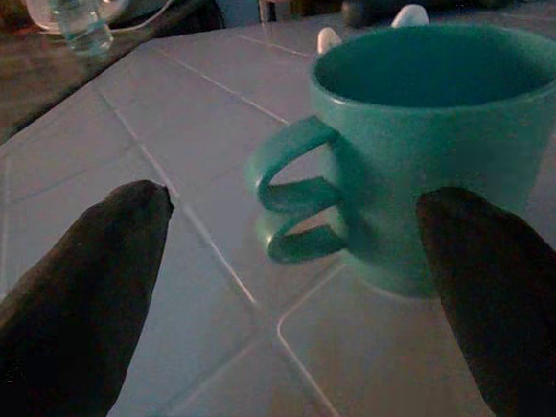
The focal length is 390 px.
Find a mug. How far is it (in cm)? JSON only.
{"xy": [426, 138], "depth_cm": 10.4}
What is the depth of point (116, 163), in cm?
29.5
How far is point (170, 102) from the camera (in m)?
0.382
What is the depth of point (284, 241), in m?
0.142
